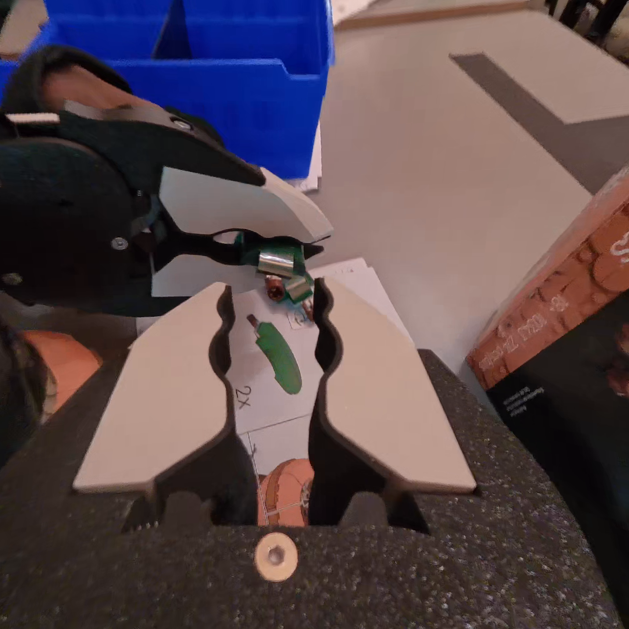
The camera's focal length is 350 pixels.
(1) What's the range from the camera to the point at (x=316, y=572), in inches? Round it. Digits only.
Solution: 2
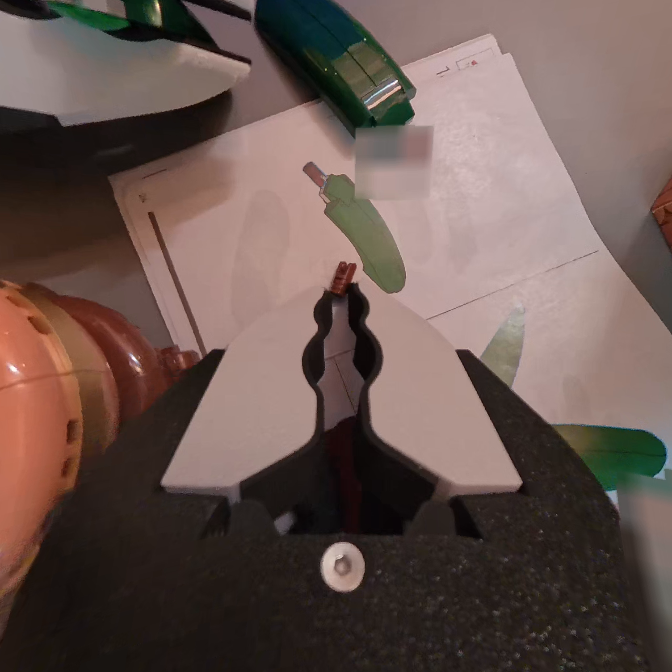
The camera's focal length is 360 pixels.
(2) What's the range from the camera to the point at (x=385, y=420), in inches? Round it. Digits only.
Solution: 3
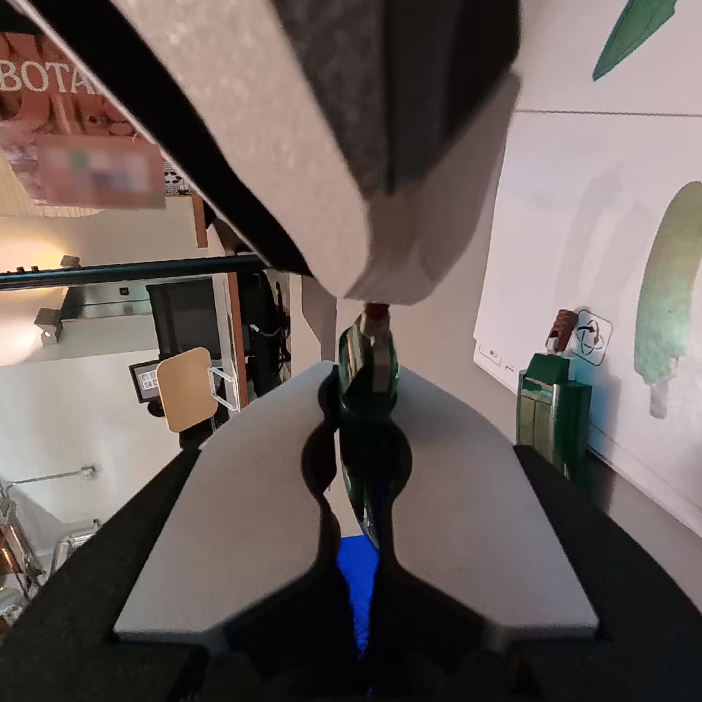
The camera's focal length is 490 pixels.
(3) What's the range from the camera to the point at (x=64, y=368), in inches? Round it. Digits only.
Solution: 182
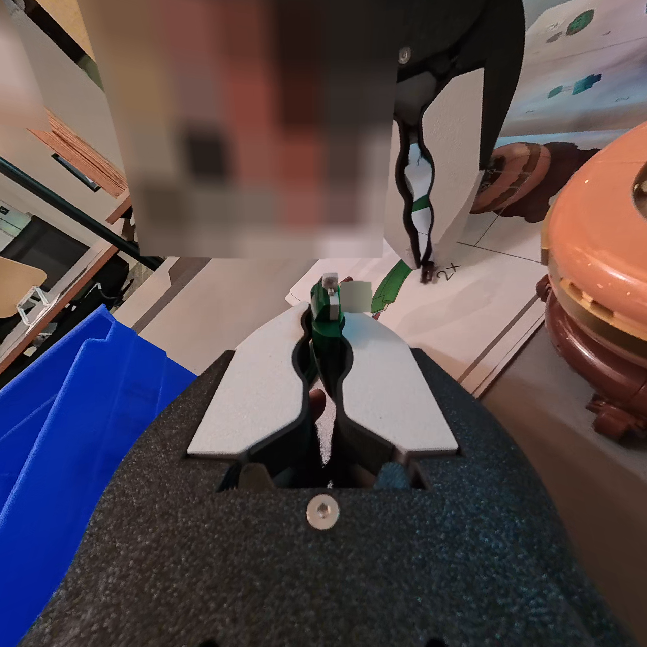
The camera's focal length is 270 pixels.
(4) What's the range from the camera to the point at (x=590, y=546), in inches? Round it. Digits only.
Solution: 3
